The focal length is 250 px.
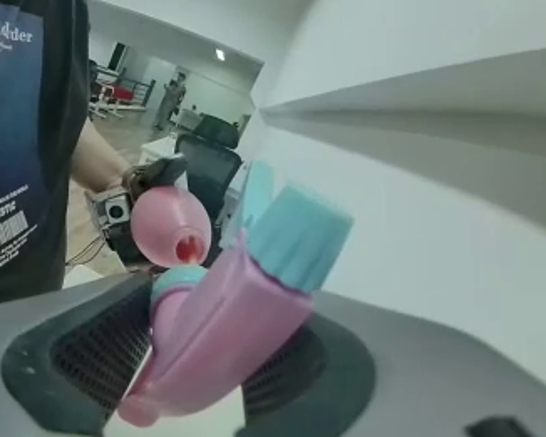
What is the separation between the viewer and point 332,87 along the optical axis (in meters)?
0.792

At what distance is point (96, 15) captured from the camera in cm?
269.8

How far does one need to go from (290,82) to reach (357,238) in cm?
130.6

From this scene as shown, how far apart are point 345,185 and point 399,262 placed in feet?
1.242

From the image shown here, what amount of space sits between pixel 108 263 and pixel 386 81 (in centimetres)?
186.2

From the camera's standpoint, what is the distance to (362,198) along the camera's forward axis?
0.753 m

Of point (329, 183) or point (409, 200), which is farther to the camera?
point (329, 183)

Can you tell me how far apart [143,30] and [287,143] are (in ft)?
12.244

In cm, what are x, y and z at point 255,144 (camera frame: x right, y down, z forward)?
(-19.0, -89.7, 305.4)

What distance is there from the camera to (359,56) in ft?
2.176

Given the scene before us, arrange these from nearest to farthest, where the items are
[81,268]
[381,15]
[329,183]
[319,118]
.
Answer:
[81,268], [381,15], [329,183], [319,118]

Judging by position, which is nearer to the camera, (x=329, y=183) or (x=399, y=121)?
(x=399, y=121)

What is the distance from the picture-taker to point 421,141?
597mm

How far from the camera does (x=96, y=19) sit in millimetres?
2733

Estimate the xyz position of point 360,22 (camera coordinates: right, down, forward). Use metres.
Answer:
(0.345, -0.623, 0.717)

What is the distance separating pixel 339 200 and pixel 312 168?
1.183 ft

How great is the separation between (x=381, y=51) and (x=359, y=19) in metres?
0.348

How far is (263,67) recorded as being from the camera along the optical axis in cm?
290.8

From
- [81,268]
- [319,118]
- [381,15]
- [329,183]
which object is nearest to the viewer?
[81,268]

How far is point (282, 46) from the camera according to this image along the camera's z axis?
2848 millimetres

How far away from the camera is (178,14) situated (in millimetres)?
2459

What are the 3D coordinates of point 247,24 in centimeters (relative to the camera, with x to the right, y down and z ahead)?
(-17.9, -246.3, 266.9)
